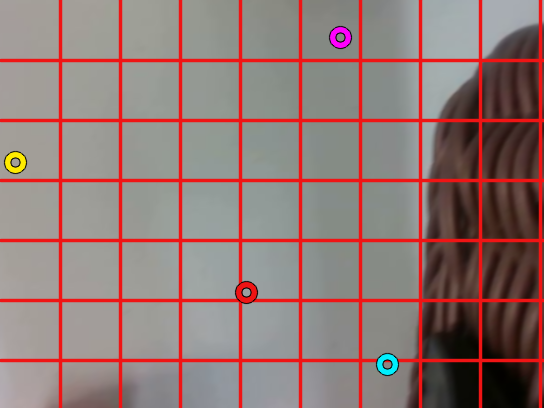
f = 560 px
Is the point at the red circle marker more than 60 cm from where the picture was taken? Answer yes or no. No
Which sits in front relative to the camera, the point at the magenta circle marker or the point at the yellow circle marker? The point at the yellow circle marker.
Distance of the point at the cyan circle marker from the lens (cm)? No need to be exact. 28 cm.
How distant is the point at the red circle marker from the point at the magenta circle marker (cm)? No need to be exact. Just about 12 cm.
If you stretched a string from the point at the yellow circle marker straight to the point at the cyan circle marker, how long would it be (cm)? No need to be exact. 20 cm or so.
